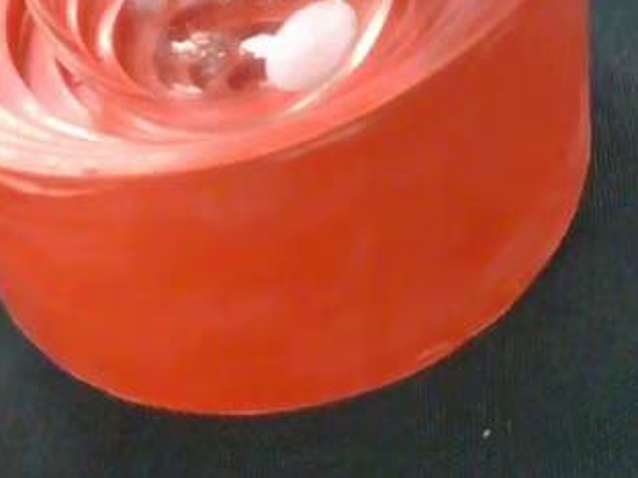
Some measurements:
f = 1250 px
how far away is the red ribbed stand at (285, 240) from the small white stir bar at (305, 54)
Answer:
Best guess: 2.7 centimetres.
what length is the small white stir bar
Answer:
It's 1.3 centimetres long.
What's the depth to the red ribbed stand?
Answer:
13.5 centimetres from the camera.
